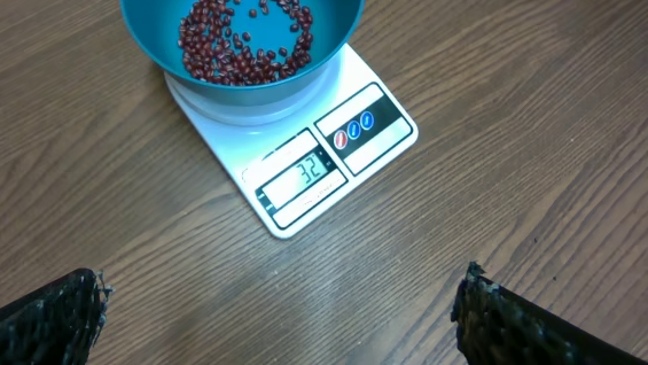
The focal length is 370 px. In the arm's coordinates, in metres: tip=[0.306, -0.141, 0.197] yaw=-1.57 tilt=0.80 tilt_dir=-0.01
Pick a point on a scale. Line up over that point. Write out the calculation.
Scale: pixel (299, 147)
Where the gripper would land: (278, 292)
Gap right in the picture ≈ 0.016 m
Gap up in the picture ≈ 0.110 m
Picture right, in the arm's axes = (cos(yaw), sin(yaw)) = (cos(-1.57), sin(-1.57)) = (0.001, -1.000)
Picture up, in the arm's axes = (-sin(yaw), cos(yaw)) = (1.000, 0.001)
Move = gap right × picture right + gap up × picture up = 0.016 × (0.001, -1.000) + 0.110 × (1.000, 0.001) = (0.110, -0.016) m
Goal = tip + move = (0.306, -0.141) + (0.110, -0.016) = (0.416, -0.157) m
Length of the move = √(0.110² + (-0.016)²) = 0.111 m
Already lined up (within 0.02 m)? 0.111 ≥ 0.02, so no
